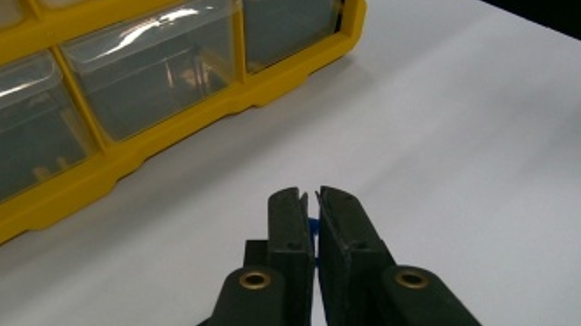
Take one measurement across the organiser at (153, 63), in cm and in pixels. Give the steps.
Real span ≈ 10.8 cm
Edges: (85, 94), (231, 39)
Span in the image = √((231 − 85)² + (94 − 39)²) = 156 px
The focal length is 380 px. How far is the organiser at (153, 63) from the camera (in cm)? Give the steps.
Depth = focal length × real span / span in the image = 380 × 10.8 / 156 = 26.3 cm
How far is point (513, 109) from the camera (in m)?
0.329
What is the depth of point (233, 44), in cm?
27.7
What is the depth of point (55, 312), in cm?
21.7
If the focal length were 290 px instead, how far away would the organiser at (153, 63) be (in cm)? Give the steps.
Depth = focal length × real span / span in the image = 290 × 10.8 / 156 = 20.1 cm
